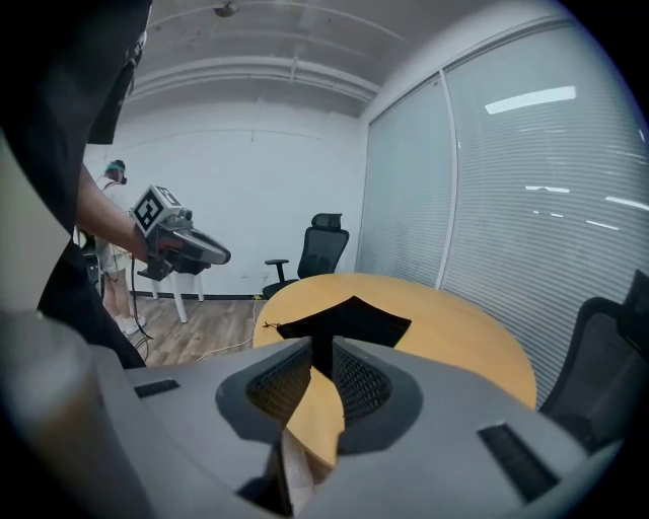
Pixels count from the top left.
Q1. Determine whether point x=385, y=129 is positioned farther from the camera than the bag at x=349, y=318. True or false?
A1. true

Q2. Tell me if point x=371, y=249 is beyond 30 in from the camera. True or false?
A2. true

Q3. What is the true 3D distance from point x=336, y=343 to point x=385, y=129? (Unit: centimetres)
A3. About 188.3 cm apart.

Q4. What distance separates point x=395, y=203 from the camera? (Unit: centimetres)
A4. Around 119.9 cm.

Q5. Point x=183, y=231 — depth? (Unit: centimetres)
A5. The camera is 21.0 cm from point x=183, y=231.

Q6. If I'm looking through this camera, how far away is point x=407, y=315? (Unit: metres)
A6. Close to 0.507 m.

